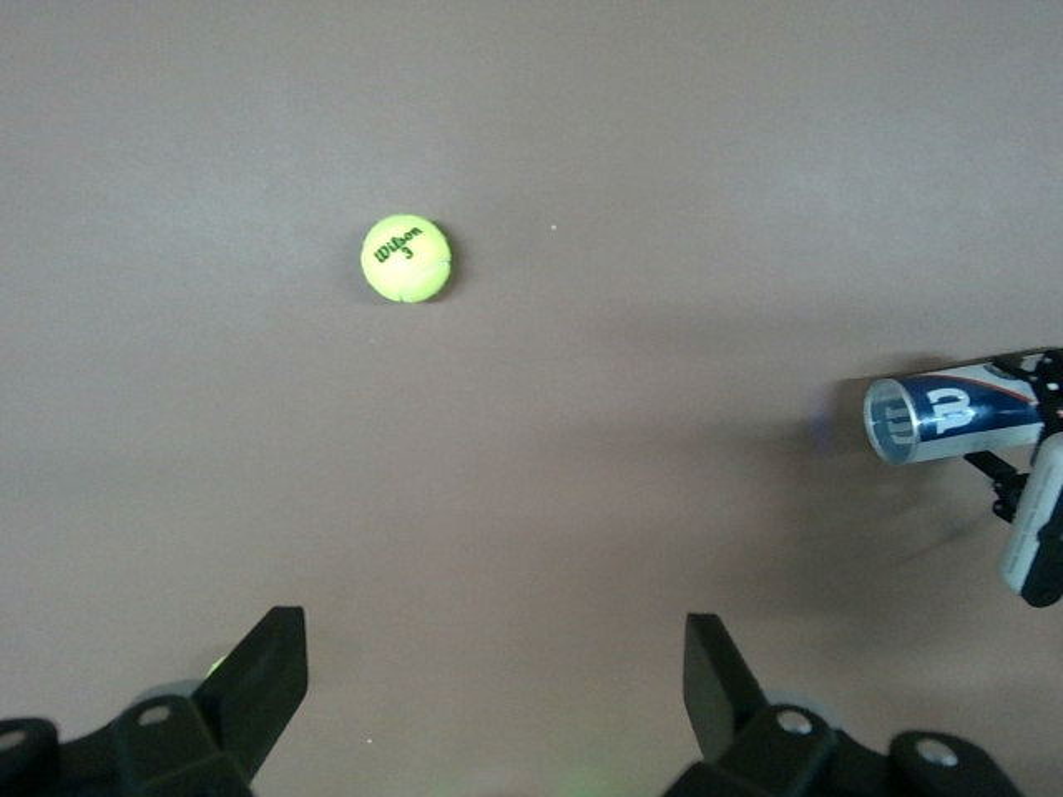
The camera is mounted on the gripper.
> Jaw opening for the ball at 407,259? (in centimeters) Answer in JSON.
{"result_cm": 7.1}
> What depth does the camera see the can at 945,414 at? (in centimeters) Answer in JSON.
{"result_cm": 49.6}
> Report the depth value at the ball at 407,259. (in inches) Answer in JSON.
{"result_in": 19.2}
